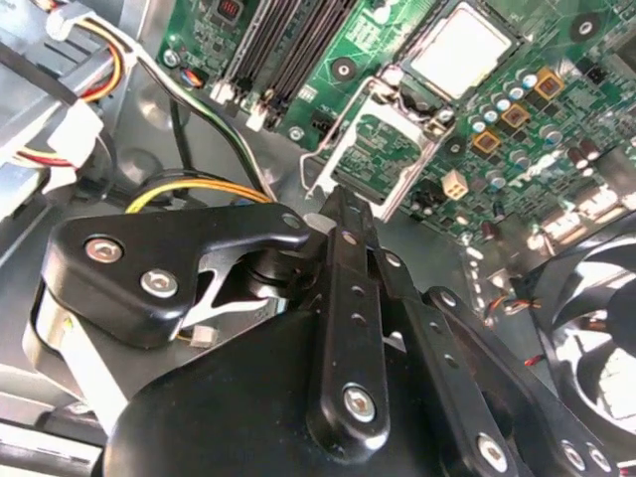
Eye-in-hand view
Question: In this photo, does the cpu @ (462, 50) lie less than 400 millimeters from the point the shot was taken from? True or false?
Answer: True.

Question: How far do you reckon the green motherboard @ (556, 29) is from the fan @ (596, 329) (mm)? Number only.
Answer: 135

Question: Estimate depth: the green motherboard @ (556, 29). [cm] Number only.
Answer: 17.0

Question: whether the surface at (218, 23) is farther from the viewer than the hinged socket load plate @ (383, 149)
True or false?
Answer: False.

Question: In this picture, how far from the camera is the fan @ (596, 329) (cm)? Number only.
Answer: 17.7

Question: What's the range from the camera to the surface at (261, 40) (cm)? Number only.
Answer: 17.8

